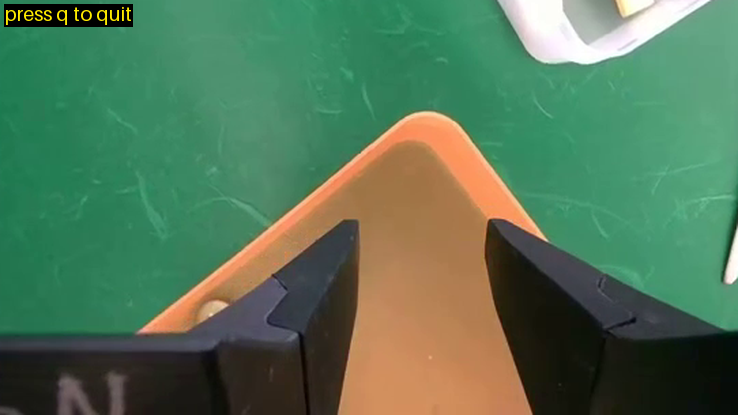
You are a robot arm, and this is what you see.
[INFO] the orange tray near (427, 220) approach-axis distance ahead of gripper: 5 in.
